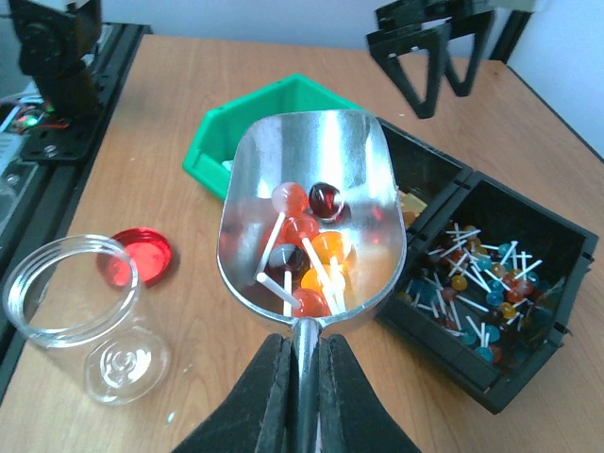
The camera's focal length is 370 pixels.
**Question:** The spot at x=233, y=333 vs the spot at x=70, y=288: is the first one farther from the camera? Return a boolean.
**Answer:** true

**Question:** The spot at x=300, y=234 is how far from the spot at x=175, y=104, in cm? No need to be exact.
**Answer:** I'd say 45 cm.

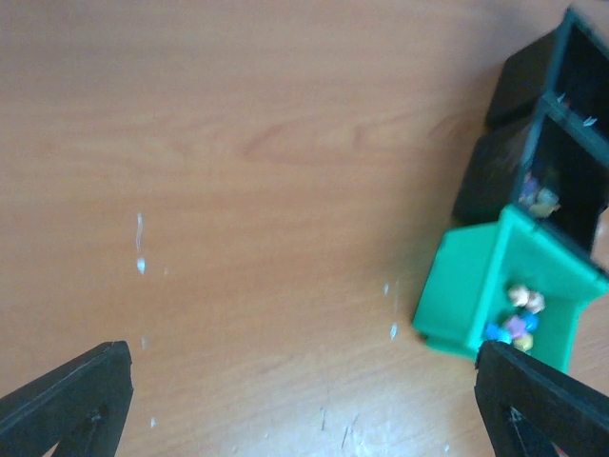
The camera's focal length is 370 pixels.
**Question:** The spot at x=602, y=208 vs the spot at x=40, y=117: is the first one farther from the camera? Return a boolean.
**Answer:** true

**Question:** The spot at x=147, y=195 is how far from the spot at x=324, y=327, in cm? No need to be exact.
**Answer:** I'd say 17 cm.

